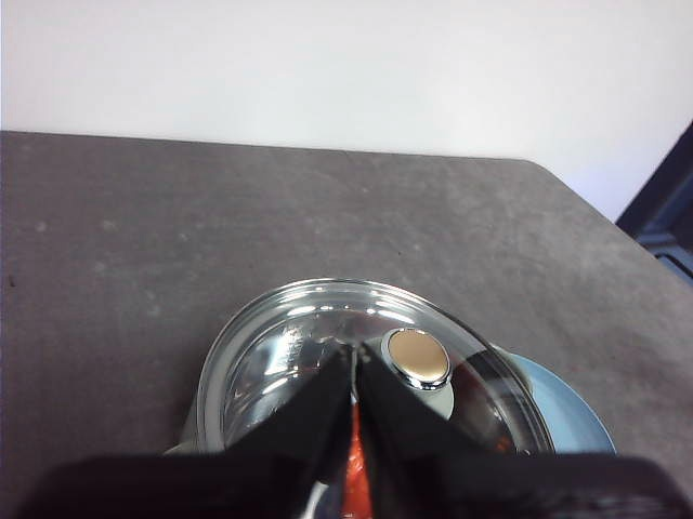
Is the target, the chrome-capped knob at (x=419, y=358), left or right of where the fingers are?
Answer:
Right
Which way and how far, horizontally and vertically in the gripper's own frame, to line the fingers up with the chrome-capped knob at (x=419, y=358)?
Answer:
Right: 1.5 inches; down: 3.2 inches
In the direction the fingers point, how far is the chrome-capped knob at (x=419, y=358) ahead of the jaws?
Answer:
5.2 inches
